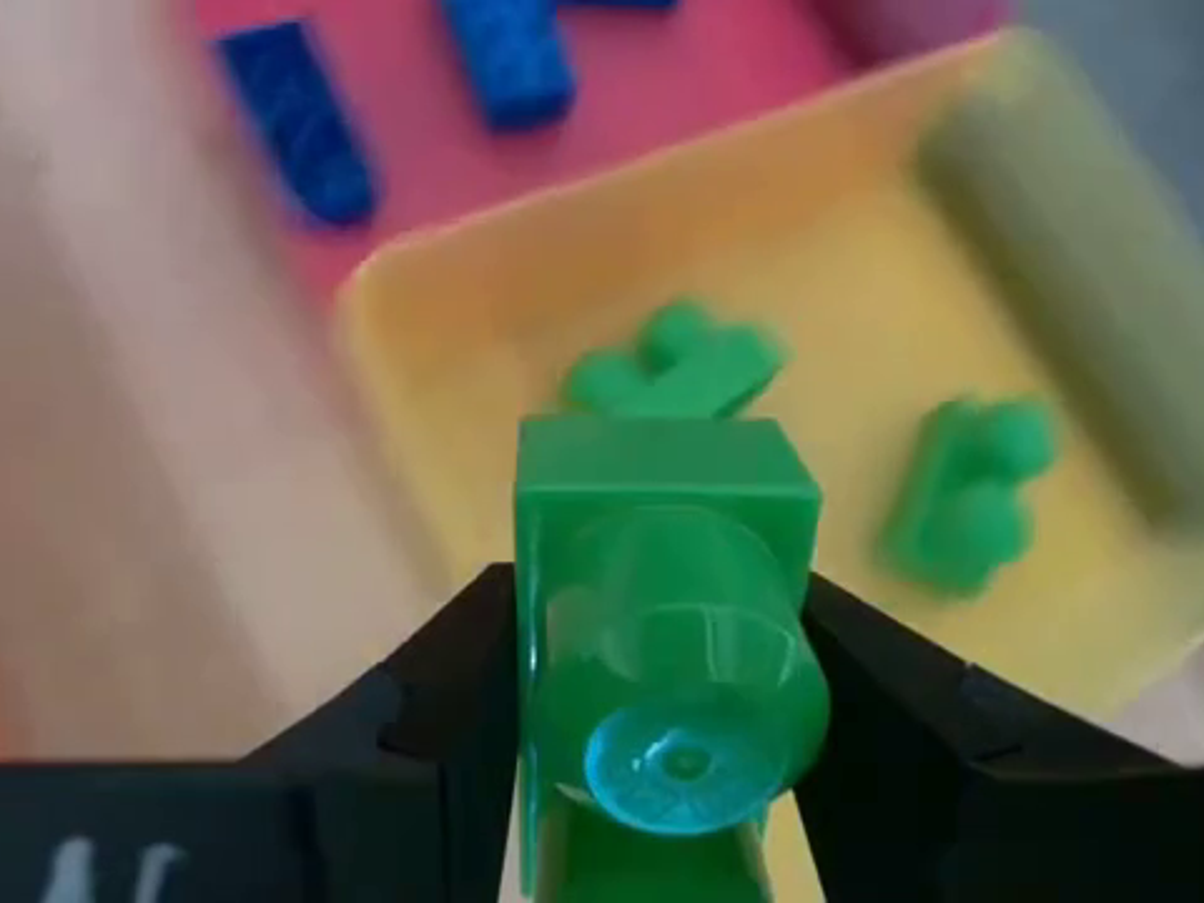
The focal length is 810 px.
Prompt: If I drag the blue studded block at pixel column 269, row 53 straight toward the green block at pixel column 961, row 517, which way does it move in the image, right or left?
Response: Right.

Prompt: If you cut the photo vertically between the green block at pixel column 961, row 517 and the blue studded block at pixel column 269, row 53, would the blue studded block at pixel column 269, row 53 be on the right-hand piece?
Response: No.

